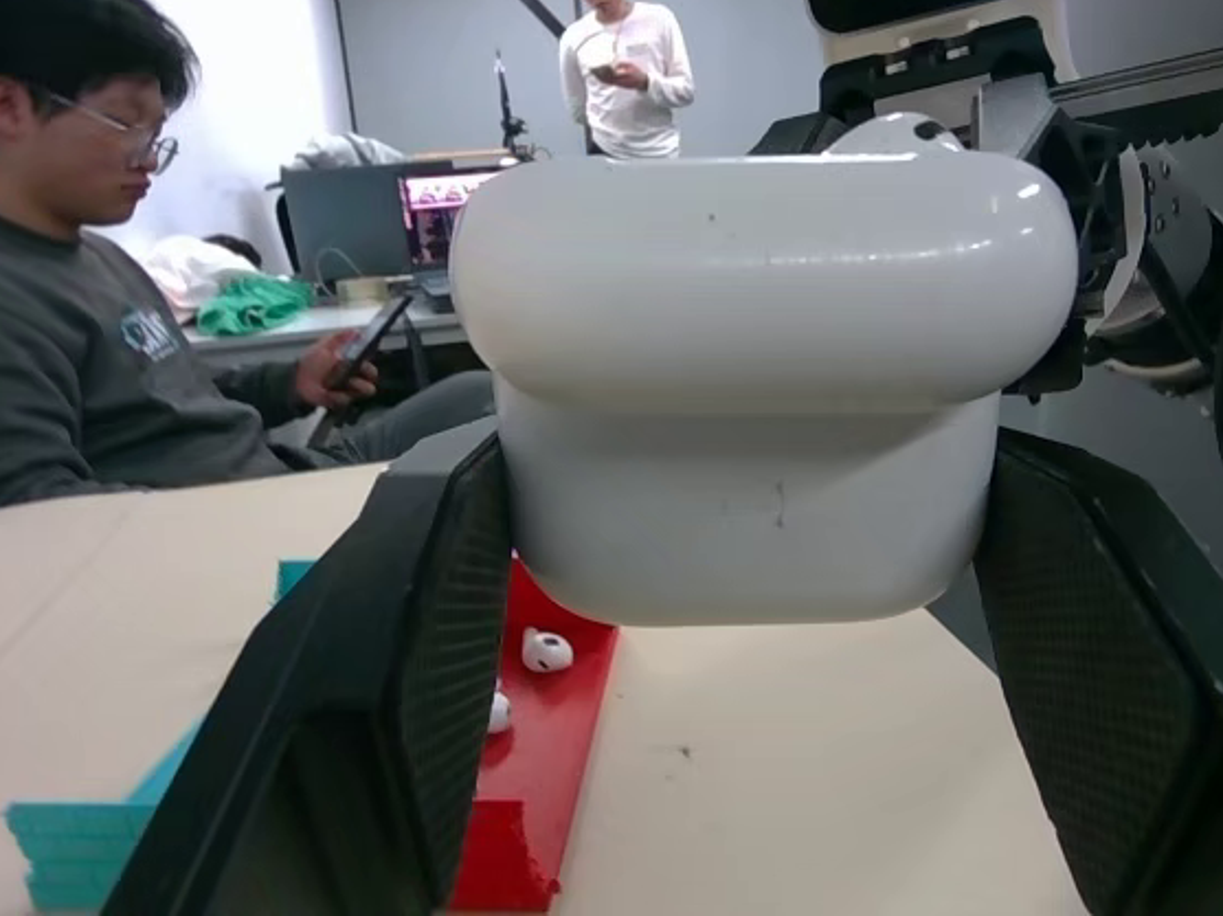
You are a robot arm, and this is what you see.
- required jaw opening for the open white case (millimetres): 49
- the open white case z-depth (millimetres): 74
